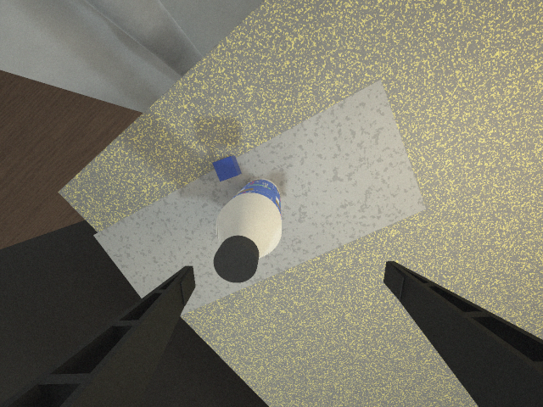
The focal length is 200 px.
Does aligning the hand with the point at column 192, row 170 involve moving right?
1. No
2. Yes
1
The point at column 469, row 94, left of the hand or right of it?
1. right
2. left
1
What's the forward offset of the block at column 226, row 168 from the fingertips along the tool axis?
1. 113mm
2. 203mm
3. 35mm
4. 62mm
2
Please say if the block at column 226, row 168 is on the left or right of the tool.
1. right
2. left
2
you're the gripper. is the point at column 133, row 241 less than 600mm from your fingertips?
1. Yes
2. No
1
Give me the in-plane correction for aiming the gripper at the bottle at column 249, row 224.
1. 27mm to the right, then 10mm up
2. 27mm to the left, then 10mm up
2
How much higher or lower than the tool line is the block at column 226, row 168, as seen by the wrist camera?
1. 42mm down
2. 42mm up
2
gripper pushed 40mm where it points... still short of the bottle at column 249, row 224?
1. No
2. Yes
2
